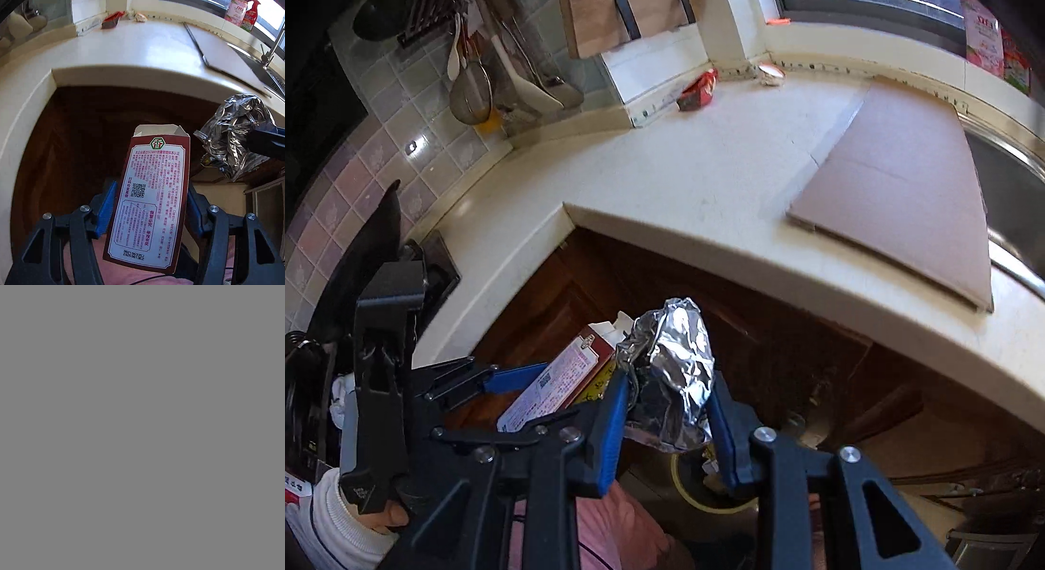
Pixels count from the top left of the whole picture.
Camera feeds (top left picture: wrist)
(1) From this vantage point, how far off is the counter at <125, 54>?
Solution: approximately 18.0 cm
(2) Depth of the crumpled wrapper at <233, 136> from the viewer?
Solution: approximately 9.1 cm
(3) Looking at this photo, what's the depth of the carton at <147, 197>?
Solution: approximately 9.8 cm
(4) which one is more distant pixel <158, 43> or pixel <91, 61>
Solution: pixel <158, 43>
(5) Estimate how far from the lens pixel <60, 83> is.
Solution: approximately 18.4 cm
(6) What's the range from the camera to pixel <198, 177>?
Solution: approximately 66.2 cm
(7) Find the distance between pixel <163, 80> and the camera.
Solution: approximately 17.9 cm
